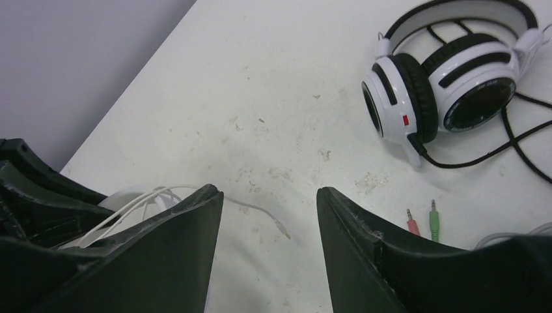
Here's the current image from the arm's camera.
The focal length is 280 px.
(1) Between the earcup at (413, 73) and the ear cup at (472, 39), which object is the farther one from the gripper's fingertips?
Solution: The ear cup.
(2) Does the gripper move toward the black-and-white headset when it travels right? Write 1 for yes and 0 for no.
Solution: 1
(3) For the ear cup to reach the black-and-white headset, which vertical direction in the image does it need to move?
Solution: Down.
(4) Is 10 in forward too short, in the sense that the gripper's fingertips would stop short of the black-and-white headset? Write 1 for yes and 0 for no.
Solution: 0
